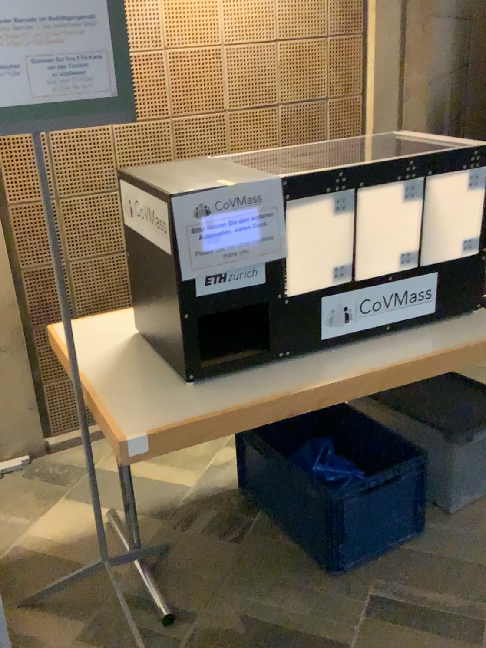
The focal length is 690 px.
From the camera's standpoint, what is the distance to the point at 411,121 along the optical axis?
4858 millimetres

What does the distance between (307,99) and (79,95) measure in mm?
1665

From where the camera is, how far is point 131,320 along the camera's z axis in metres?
2.26

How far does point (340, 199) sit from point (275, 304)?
329mm

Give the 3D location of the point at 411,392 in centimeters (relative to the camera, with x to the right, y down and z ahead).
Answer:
(61, 25, 254)

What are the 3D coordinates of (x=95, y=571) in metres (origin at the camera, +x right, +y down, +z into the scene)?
(-0.46, 0.78, 2.16)

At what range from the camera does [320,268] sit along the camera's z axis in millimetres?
1929

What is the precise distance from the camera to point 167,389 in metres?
1.84

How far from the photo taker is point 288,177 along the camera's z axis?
1.80 metres

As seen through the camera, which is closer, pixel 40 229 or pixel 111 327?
pixel 111 327

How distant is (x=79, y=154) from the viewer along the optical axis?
269cm

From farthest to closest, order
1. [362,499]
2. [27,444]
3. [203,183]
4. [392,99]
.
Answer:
[392,99]
[27,444]
[362,499]
[203,183]

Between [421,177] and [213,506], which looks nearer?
[421,177]

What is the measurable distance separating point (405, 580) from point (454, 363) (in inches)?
27.7

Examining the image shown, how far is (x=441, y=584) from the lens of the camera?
84.6 inches

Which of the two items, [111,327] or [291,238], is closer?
[291,238]

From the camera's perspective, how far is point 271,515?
2435 mm

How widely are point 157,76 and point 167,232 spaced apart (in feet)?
4.20

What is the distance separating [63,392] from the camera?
301 cm

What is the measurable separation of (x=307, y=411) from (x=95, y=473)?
989mm

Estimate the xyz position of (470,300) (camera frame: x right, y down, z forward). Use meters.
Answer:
(0.72, -0.07, 2.23)

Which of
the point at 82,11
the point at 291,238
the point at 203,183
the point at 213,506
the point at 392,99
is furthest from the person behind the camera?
the point at 392,99

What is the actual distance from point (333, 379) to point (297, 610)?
0.74 meters
